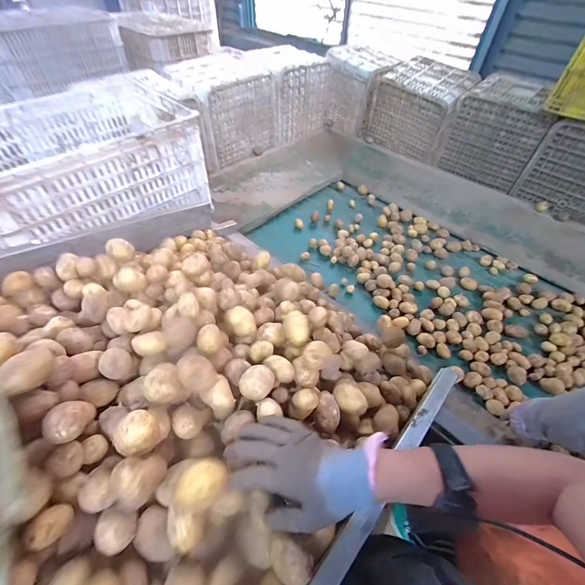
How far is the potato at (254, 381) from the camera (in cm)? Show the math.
Edges: (257, 364), (257, 402)
True size ≈ 5.3 cm
Apparent size = 402 - 364 = 38 px
Focal length ≈ 300 px
Distance = focal length × true size / apparent size = 300 × 5.3 / 38 = 41.8 cm
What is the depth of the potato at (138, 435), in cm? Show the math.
Edges: (112, 435), (159, 435)
True size ≈ 5.6 cm
Apparent size = 159 - 112 = 47 px
Distance = focal length × true size / apparent size = 300 × 5.6 / 47 = 35.7 cm
